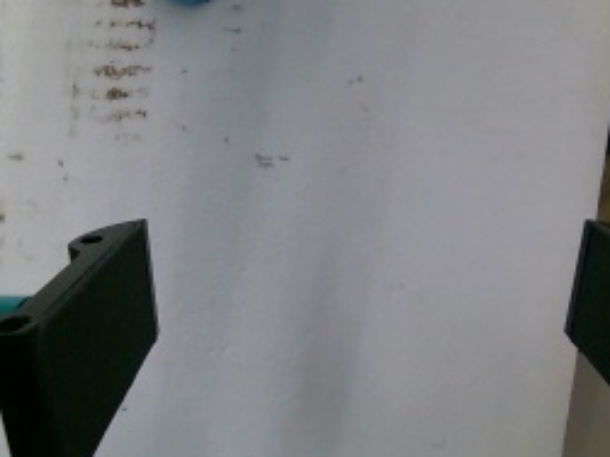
Looking through the camera, the spot at pixel (18, 105) is about 26.7 cm away.
The spot at pixel (40, 15) is at a depth of 26.5 cm.
From the lens, the spot at pixel (521, 363) is about 25.7 cm away.
The depth of the spot at pixel (538, 326) is 25.6 cm.
The actual distance between the spot at pixel (492, 297) and the spot at pixel (458, 202) is close to 5.0 cm.
The z-distance from the camera to the spot at pixel (168, 387) is 26.8 cm.
The spot at pixel (458, 202) has a depth from the camera of 25.6 cm.
